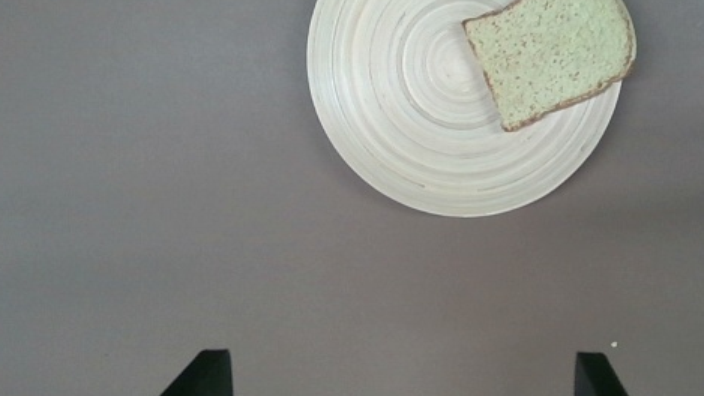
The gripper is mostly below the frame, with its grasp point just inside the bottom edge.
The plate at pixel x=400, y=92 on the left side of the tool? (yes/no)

Yes

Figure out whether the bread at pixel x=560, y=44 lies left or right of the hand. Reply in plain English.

To center on the bread at pixel x=560, y=44, the arm must translate right.

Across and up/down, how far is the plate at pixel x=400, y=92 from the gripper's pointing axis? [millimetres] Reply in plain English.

The sideways and vertical offset from the gripper's axis to the plate at pixel x=400, y=92 is 31 mm left and 100 mm up.

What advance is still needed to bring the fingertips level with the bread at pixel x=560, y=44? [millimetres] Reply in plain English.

The fingertips would draw level with the bread at pixel x=560, y=44 after a forward move of 386 mm.

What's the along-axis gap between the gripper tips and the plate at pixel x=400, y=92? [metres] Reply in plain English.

Ignoring sideways offset, the plate at pixel x=400, y=92 is ahead of the fingertips along the gripper's axis by 0.436 m.

